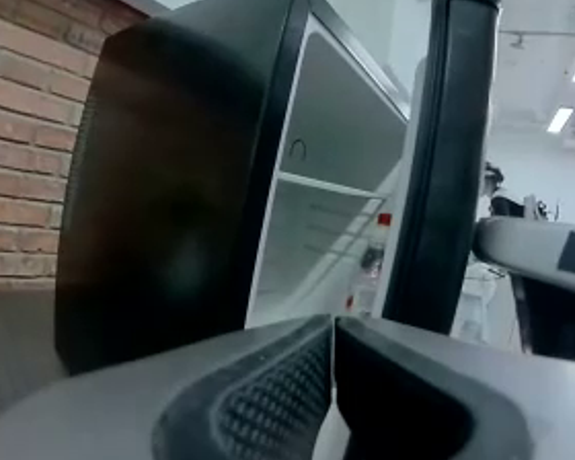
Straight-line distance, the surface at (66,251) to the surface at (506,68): 4598 millimeters.
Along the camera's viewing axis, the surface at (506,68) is 3045 millimeters out.
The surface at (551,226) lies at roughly 110 millimeters from the camera.
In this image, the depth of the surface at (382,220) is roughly 540 millimeters.
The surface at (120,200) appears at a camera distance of 285 millimeters.
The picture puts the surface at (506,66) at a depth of 2997 millimeters.
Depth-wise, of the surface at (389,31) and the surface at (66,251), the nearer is the surface at (66,251).
